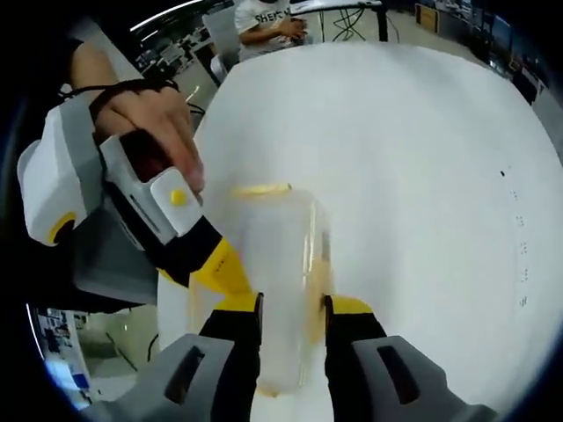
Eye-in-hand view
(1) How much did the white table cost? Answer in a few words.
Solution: Can't tell from the photo.
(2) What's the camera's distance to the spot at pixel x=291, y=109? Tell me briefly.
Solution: The distance from the camera to the spot at pixel x=291, y=109 is 28.5 centimeters.
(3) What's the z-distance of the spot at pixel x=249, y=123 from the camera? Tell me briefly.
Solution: The z-distance from the camera to the spot at pixel x=249, y=123 is 30.2 centimeters.
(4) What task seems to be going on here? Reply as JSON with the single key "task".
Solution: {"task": "handling a clear object with yellowish edges on a white table using grippers"}
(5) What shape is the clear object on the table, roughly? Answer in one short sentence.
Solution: It is roughly rectangular with rounded corners.
